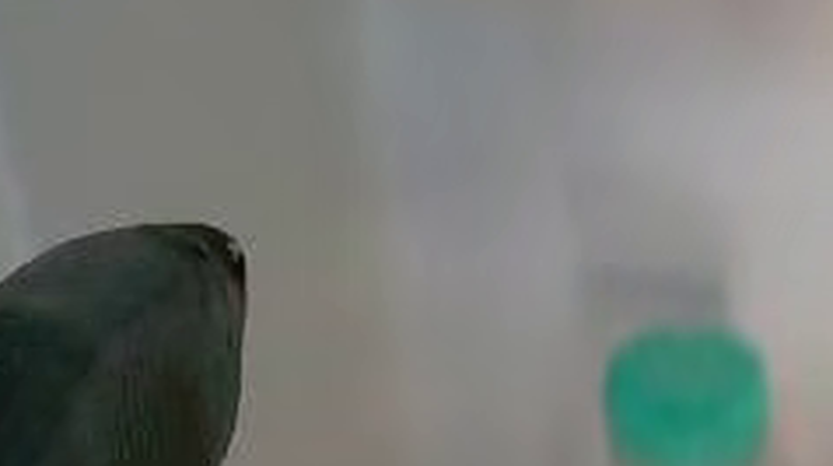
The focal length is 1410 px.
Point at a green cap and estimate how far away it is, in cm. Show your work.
Pixel: (687, 390)
Endpoints: (607, 404), (768, 404)
Apparent size = 768 - 607 = 161 px
Physical size ≈ 2.8 cm
Distance from the camera = focal length * physical size / apparent size = 1410 * 2.8 / 161 = 24.5 cm
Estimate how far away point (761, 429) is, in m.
0.24
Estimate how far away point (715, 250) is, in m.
0.27
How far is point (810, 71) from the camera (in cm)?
24.2
